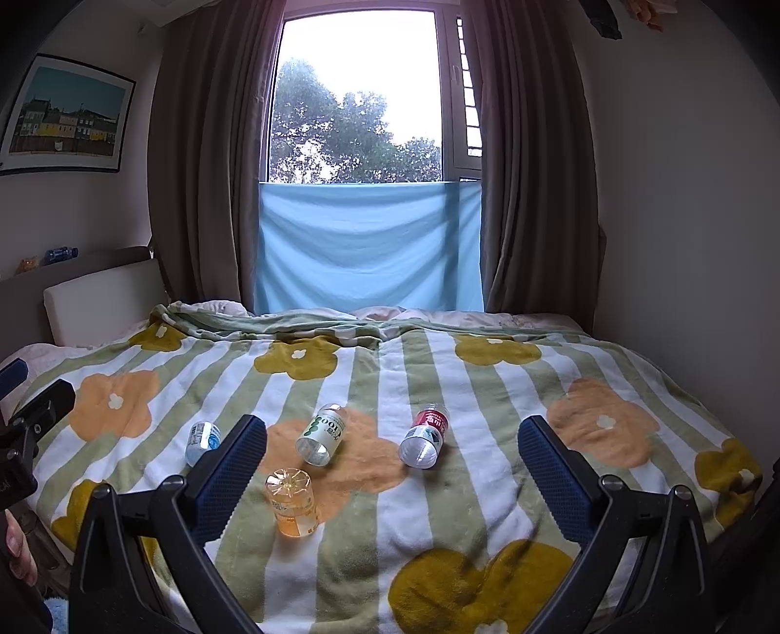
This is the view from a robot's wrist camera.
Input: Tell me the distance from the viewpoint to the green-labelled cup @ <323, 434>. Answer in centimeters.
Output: 45.6 cm
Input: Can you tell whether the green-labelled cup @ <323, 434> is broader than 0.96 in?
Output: Yep
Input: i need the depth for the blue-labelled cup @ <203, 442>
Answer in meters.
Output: 0.404 m
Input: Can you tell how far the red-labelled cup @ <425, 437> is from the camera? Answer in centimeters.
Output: 43.1 cm
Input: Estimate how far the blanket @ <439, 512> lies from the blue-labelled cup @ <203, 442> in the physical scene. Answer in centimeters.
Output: 38.5 cm
